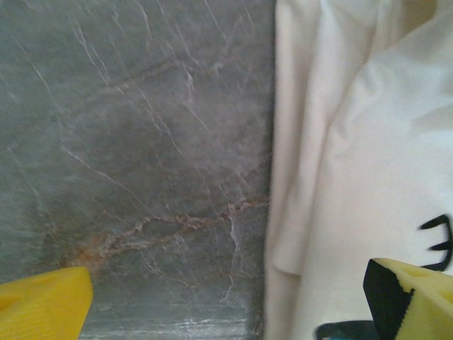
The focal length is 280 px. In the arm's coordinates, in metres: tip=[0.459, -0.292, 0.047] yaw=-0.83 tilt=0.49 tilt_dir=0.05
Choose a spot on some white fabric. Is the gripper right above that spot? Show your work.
White fabric: at (362, 168)
Going straight down, the gripper lands at: (206, 246)
Offset right in the picture: about 0.075 m
Offset up in the picture: about 0.032 m
Picture right, in the arm's axes = (cos(yaw), sin(yaw)) = (cos(-0.83), sin(-0.83)) = (0.675, -0.738)
Picture up, in the arm's axes = (-sin(yaw), cos(yaw)) = (0.738, 0.675)
Move = offset right * picture right + offset up * picture up = 0.075 * (0.675, -0.738) + 0.032 * (0.738, 0.675) = (0.074, -0.034) m
Goal = tip + move = (0.459, -0.292) + (0.074, -0.034) = (0.533, -0.326) m
Length of the move = sqrt(0.074^2 + (-0.034)^2) = 0.081 m
Lined up (within 0.02 m)? 0.081 >= 0.02, so no
